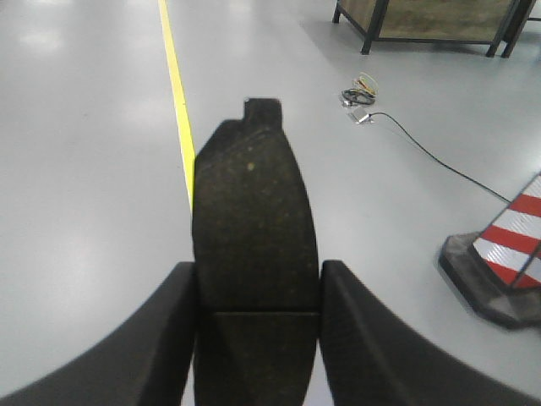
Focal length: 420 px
**What's the depth to the dark-framed cabinet located at (422, 18) (metres)? No need to be exact.**
3.0

**am i right that the spot at pixel (46, 256) is further from camera than the spot at pixel (459, 167)**
Nope

**Looking at this photo, is the spot at pixel (501, 134) or the red-and-white striped traffic cone located at (507, 255) farther from where the picture was taken?**
spot at pixel (501, 134)

**From the camera's point of view, is the spot at pixel (83, 53) more than 2 meters away?**
Yep

**Estimate how far the red-and-white striped traffic cone located at (507, 255) lies from the dark-framed cabinet located at (422, 18) in the physical scene. (in metres) No need to be exact.**
2.2

**What's the camera's distance to the spot at pixel (433, 214) (metres)? No need to be exact.**
1.7

**Say which is more distant from the camera: the spot at pixel (503, 17) or the spot at pixel (219, 105).**
spot at pixel (503, 17)

